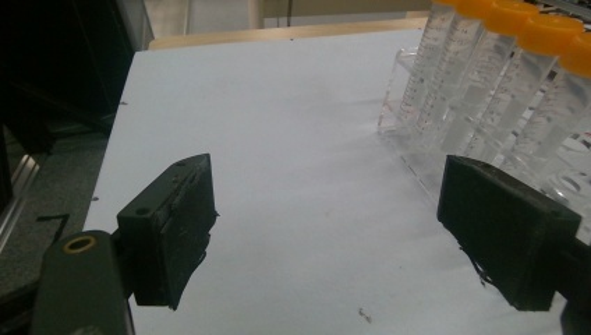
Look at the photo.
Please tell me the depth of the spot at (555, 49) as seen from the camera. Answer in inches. Approximately 5 in.
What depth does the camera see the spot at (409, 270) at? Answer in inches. About 7 in from the camera.
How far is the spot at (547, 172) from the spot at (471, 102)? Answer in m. Around 0.06 m.
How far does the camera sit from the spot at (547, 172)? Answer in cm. Its depth is about 14 cm.
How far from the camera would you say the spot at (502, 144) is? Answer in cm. About 15 cm.
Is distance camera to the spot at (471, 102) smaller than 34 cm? Yes
